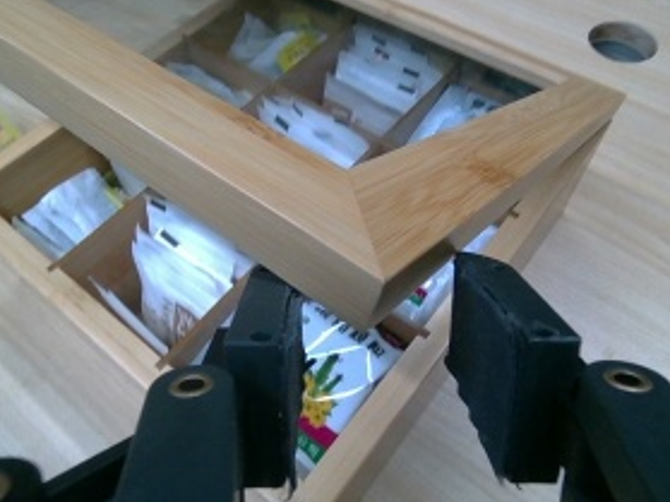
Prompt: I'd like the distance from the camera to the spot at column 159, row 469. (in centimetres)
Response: approx. 5.3 centimetres

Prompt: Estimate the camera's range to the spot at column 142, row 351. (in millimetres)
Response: approx. 195 millimetres

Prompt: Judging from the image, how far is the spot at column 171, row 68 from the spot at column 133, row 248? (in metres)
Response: approx. 0.116 metres

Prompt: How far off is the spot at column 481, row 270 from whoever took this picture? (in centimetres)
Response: approx. 9.1 centimetres

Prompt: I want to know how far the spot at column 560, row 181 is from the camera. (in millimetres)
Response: approx. 233 millimetres

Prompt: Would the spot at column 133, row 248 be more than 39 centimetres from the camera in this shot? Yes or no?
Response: no

